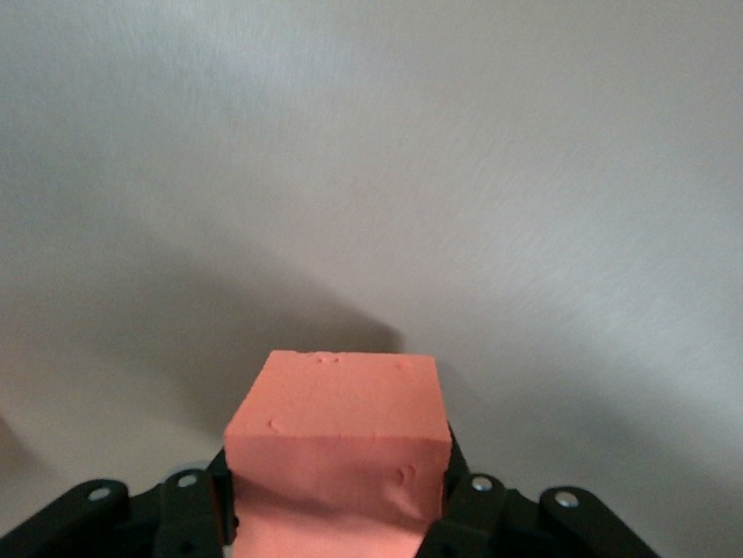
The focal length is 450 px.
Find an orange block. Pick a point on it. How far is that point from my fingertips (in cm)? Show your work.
Where the fingertips would meet: at (346, 454), depth ≈ 16.4 cm
Orange block: at (339, 441), depth ≈ 11.8 cm
Forward = object depth - fingertip depth = 11.8 - 16.4 = -4.6 cm
Right of the fingertips ≈ 0.1 cm
Down from the fingertips ≈ -2.1 cm
Straight-line distance = √(forward² + right² + down²) = √((-4.6)² + 0.1² + (-2.1)²) = 5.1 cm
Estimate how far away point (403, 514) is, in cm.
12.3
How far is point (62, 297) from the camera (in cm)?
18.4
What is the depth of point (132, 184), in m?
0.176
